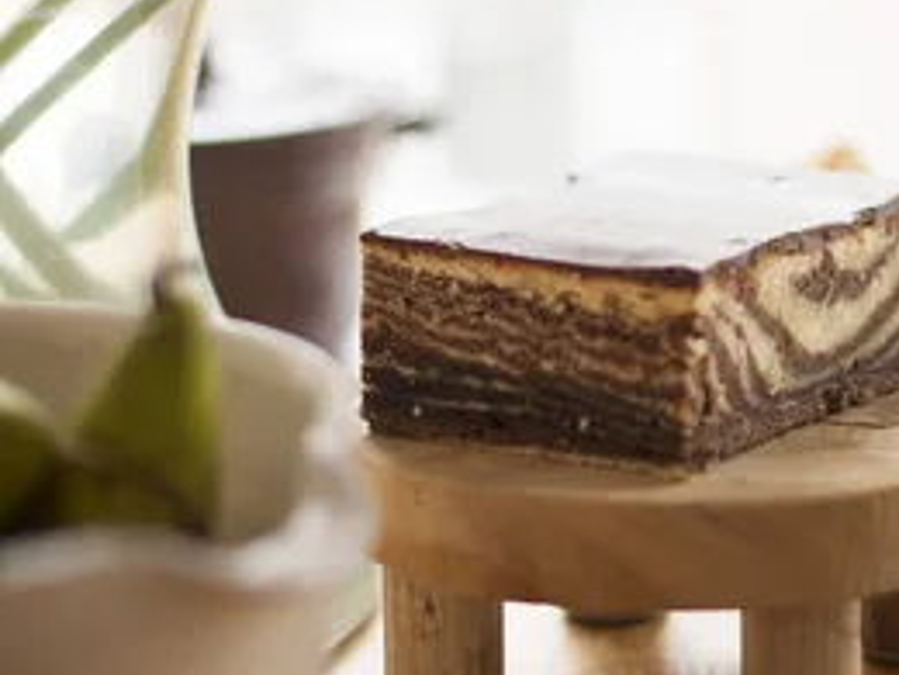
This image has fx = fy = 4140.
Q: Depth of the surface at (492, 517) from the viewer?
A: 110.0 cm.
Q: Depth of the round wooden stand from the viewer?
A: 109.3 cm.
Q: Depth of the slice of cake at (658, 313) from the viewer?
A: 110.8 cm.
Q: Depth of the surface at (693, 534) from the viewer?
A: 109.1 cm.
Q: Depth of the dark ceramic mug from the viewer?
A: 135.2 cm.
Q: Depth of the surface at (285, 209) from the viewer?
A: 135.3 cm.
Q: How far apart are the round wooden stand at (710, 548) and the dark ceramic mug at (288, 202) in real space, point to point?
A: 31.5 cm.
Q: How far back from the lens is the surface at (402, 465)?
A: 111.7 cm.
